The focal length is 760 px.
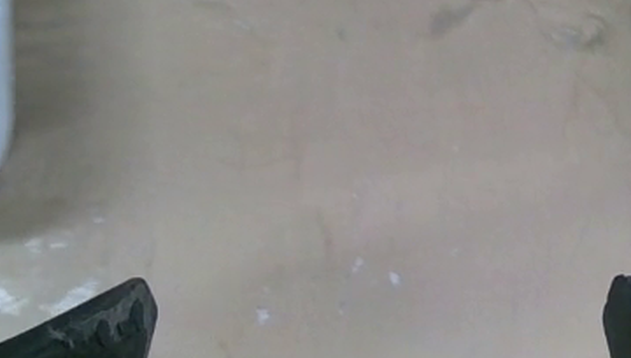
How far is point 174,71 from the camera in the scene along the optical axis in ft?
1.297

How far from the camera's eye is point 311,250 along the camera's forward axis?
0.396 meters

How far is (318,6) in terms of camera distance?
0.417 m

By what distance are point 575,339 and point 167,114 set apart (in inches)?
10.13

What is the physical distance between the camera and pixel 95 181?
0.380 meters

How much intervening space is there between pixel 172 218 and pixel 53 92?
0.082 metres

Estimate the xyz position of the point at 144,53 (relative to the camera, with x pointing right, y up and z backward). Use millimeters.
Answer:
(-84, 63, -394)

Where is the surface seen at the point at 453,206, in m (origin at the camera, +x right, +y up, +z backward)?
(0.078, -0.015, -0.416)

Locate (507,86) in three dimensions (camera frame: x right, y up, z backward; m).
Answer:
(0.114, 0.054, -0.434)

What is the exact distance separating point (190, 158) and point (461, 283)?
0.159 m

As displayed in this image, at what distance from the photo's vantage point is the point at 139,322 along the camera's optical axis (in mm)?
148

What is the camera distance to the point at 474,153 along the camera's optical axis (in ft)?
1.389

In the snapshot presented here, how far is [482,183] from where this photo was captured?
422 millimetres

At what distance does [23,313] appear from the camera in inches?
14.39

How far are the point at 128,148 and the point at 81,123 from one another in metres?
0.024

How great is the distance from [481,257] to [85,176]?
209mm

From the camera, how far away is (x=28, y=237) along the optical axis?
37.1 centimetres

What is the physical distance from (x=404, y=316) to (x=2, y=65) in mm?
227
